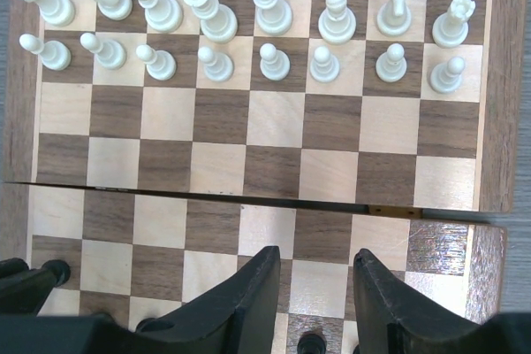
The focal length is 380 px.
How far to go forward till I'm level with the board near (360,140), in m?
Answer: 0.078 m
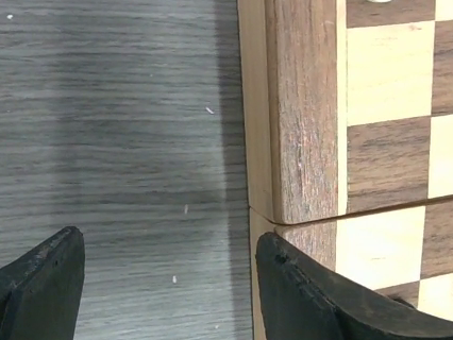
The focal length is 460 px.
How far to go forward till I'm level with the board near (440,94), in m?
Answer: 0.039 m
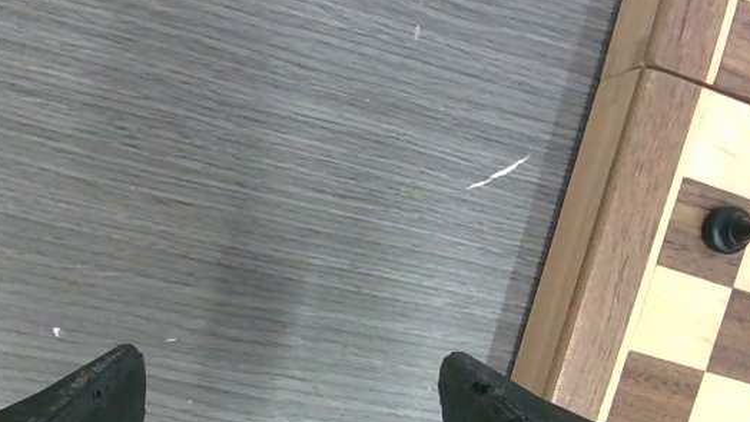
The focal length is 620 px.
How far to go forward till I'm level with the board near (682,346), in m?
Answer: 0.036 m
